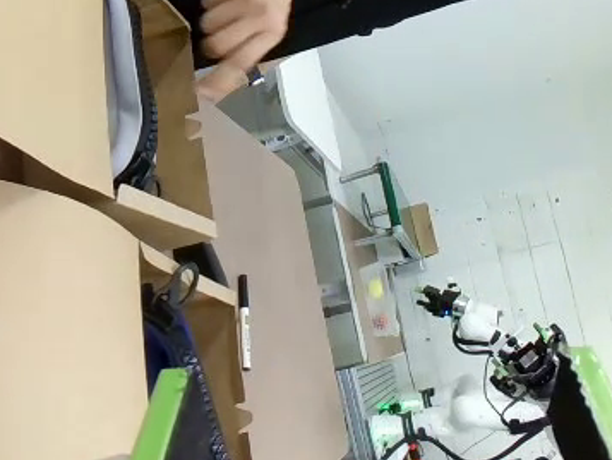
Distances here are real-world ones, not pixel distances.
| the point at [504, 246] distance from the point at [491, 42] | 3.5 ft. |
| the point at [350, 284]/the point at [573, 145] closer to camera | The point at [350, 284]. |
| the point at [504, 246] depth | 10.5 ft. |
